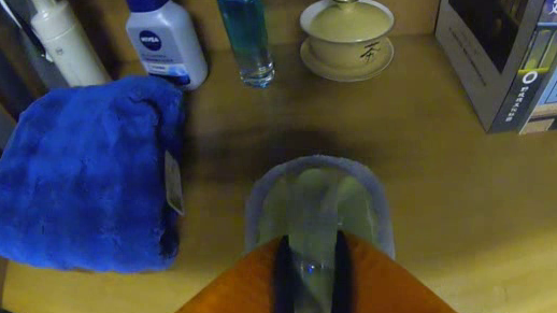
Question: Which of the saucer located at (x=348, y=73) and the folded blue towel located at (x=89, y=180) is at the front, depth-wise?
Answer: the folded blue towel

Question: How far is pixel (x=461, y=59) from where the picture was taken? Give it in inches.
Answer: 11.4 inches

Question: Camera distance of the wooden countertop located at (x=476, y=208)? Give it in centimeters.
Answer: 22.7 centimeters

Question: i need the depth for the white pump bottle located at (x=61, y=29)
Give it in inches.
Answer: 10.5 inches

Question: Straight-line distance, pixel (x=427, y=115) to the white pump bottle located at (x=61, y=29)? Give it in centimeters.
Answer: 35.0 centimeters

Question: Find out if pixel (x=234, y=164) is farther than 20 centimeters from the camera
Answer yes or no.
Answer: yes

